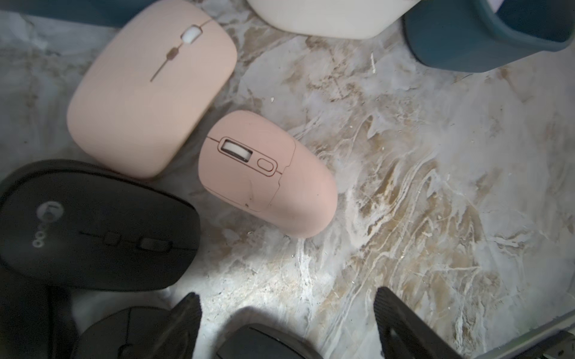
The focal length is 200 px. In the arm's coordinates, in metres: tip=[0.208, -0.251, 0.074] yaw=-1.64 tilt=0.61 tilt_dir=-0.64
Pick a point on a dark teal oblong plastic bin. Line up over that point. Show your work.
Dark teal oblong plastic bin: pixel (460, 38)
Going straight down, the gripper lands at: (255, 260)
Error right in the picture ≈ 0.153 m
Error up in the picture ≈ 0.163 m
Picture right, in the arm's axes = (cos(yaw), sin(yaw)) = (cos(-1.64), sin(-1.64)) = (-0.069, -0.998)
Picture up, in the arm's axes = (-sin(yaw), cos(yaw)) = (0.998, -0.069)
Move = error right * picture right + error up * picture up = 0.153 * (-0.069, -0.998) + 0.163 * (0.998, -0.069) = (0.152, -0.164) m
Target = tip + move = (0.208, -0.251) + (0.152, -0.164) = (0.360, -0.415) m
Distance to move = sqrt(0.152^2 + (-0.164)^2) = 0.224 m
Lined up to begin with (within 0.02 m)? 0.224 >= 0.02, so no
